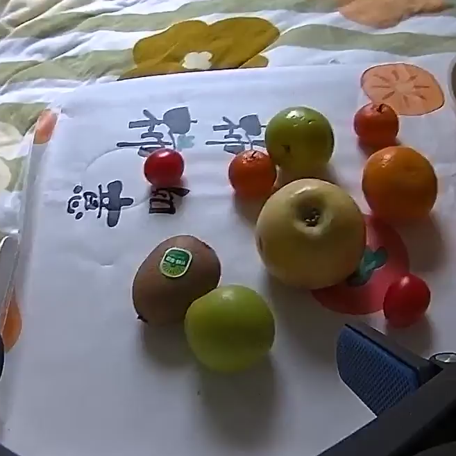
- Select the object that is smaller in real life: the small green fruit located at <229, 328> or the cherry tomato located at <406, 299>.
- The cherry tomato
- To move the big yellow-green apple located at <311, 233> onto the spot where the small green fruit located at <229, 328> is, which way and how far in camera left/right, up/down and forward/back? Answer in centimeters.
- Left 5.1 centimetres, down 5.3 centimetres, back 1.7 centimetres
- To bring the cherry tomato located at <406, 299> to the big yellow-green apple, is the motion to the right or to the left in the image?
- Left
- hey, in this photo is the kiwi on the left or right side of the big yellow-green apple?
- Left
